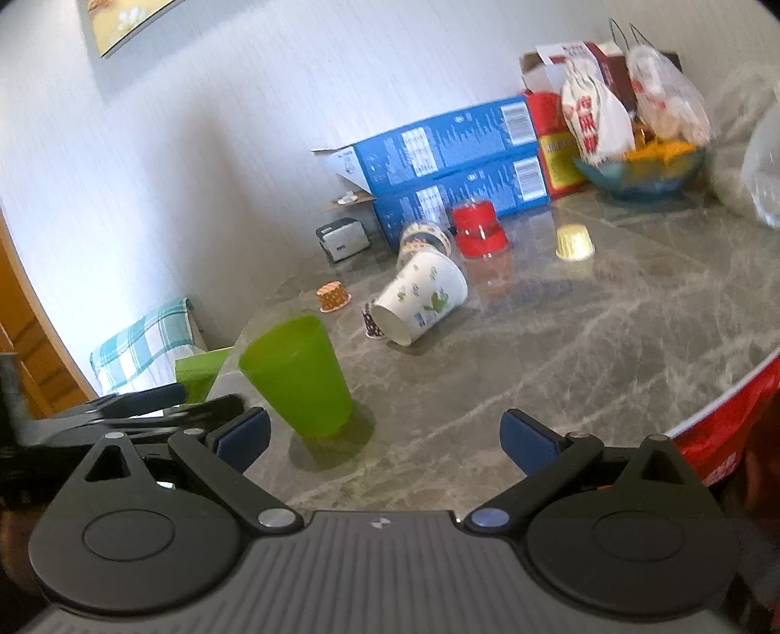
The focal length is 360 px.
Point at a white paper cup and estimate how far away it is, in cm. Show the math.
Pixel: (429, 287)
Edges: (381, 329), (455, 264)
Size in pixels = √((455 − 381)² + (329 − 264)²) = 98 px
Physical size ≈ 9.9 cm
Distance = focal length × physical size ÷ size in pixels = 360 × 9.9 ÷ 98 = 36.4 cm
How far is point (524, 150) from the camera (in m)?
0.563
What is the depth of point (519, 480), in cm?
19.0
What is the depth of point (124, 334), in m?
0.891
